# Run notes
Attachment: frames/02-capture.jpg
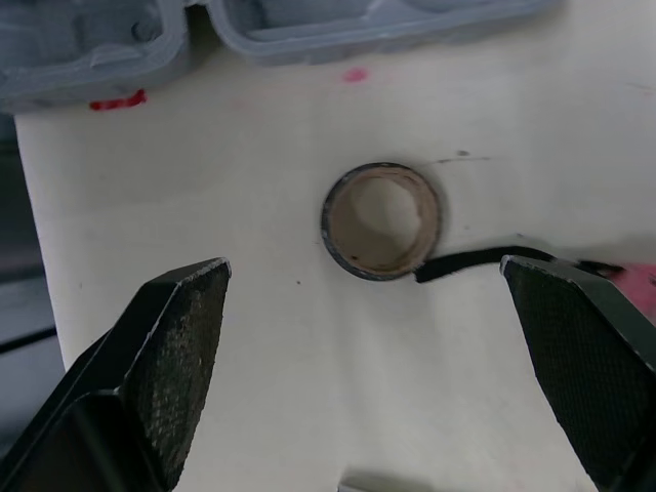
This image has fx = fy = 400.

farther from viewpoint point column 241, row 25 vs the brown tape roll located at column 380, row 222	The brown tape roll located at column 380, row 222
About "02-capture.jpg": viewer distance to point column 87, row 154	0.14 metres
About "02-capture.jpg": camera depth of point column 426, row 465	0.16 metres
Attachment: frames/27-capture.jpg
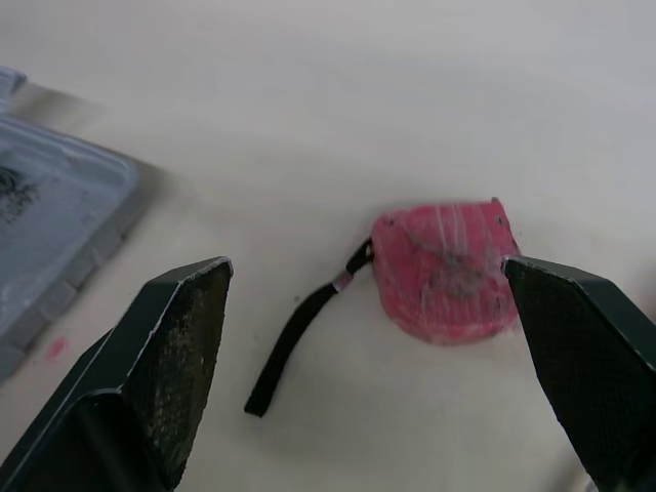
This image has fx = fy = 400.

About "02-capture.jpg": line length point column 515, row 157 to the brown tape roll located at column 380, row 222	0.06 metres
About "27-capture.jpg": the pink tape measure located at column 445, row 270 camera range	0.15 metres
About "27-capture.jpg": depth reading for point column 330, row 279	0.17 metres
